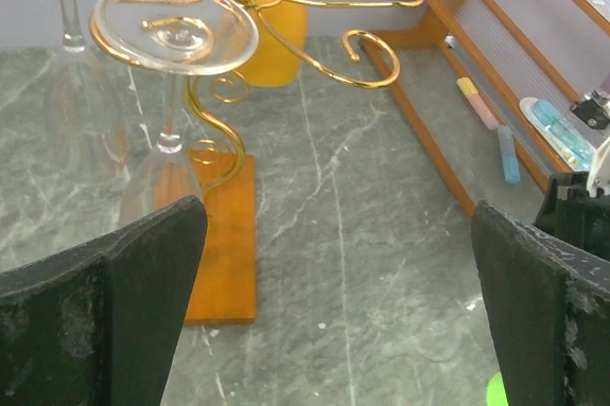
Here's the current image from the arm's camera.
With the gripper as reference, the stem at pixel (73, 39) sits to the left.
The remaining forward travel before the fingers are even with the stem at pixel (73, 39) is 0.153 m.
